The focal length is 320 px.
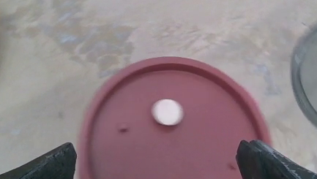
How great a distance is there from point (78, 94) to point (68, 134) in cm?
5.2

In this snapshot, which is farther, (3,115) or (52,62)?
(52,62)

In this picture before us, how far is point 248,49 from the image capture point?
0.492 m

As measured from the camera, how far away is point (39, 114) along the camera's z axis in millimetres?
388

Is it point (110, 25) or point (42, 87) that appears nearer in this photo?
point (42, 87)

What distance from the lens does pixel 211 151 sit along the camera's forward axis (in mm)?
241

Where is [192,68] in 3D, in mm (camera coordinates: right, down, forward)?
(28, -17, 261)

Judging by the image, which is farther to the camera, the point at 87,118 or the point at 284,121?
the point at 284,121

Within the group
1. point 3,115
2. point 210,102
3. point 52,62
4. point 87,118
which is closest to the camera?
point 87,118

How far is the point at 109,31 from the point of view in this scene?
453 mm

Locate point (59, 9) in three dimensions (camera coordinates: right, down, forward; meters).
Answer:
(-0.138, -0.111, 0.451)

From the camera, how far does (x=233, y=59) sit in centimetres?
47.9

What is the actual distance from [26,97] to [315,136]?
0.402m

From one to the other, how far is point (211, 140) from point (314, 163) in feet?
0.896

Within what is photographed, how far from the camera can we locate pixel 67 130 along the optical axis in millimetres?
387

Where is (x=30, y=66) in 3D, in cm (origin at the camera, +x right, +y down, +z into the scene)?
(-16.1, -2.9, 41.0)

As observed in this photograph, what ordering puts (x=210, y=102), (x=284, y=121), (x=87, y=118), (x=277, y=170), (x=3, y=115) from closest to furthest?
(x=277, y=170), (x=87, y=118), (x=210, y=102), (x=3, y=115), (x=284, y=121)

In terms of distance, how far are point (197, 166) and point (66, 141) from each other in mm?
201

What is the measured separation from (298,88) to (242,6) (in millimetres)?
254

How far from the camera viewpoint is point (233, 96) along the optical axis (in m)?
0.263

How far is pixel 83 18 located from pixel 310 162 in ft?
1.253

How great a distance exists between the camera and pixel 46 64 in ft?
1.362

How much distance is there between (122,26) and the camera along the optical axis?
0.460 metres
